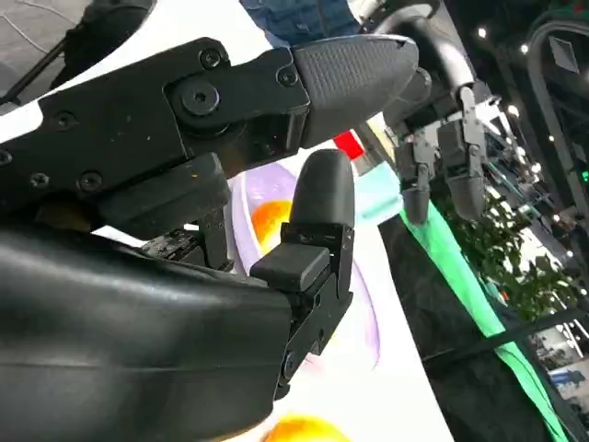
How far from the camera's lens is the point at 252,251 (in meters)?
0.273

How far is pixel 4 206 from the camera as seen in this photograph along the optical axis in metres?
0.060

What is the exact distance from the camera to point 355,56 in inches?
3.39
